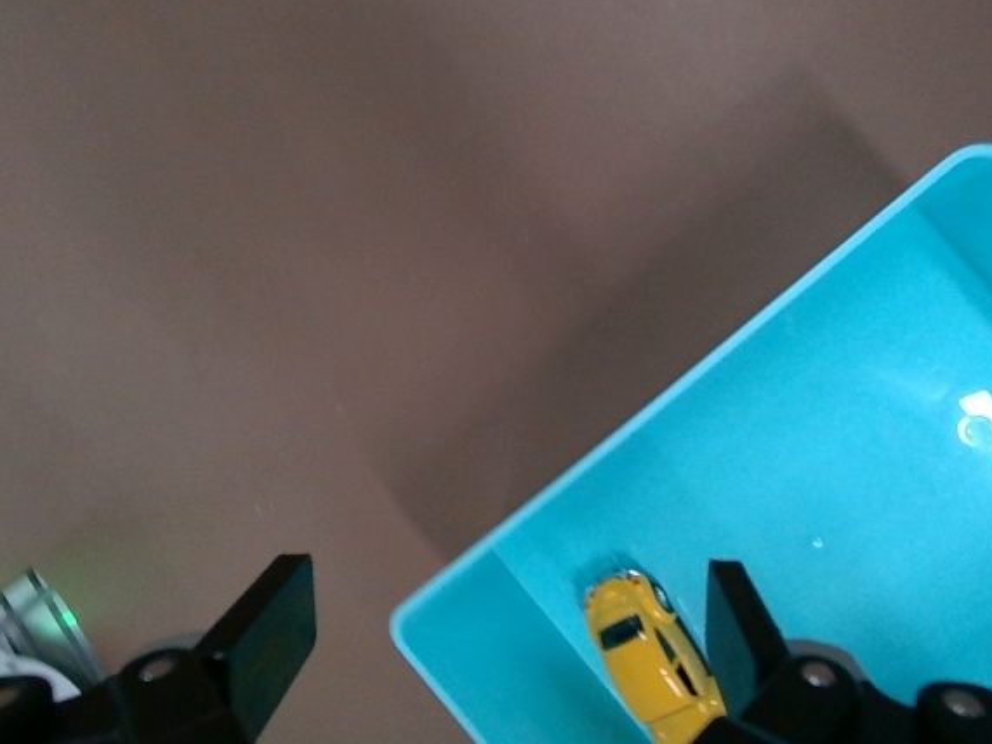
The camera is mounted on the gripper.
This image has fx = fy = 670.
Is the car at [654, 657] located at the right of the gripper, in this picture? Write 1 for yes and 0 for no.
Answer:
1
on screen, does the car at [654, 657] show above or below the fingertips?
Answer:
In the image, the car at [654, 657] is below the fingertips.
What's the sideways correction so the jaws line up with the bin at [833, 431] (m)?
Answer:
0.149 m right to line up with the bin at [833, 431].
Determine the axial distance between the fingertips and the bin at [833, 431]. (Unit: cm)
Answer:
The bin at [833, 431] is 17.1 cm ahead.
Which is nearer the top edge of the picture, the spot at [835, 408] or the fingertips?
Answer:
The spot at [835, 408] is nearer the top of the picture than the fingertips.
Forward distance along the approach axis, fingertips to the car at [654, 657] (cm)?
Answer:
It's 16.5 cm.
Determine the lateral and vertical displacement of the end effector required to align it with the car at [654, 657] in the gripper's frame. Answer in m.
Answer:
The alignment correction needed for the car at [654, 657] in the tool frame is 0.061 m right and 0.129 m down.
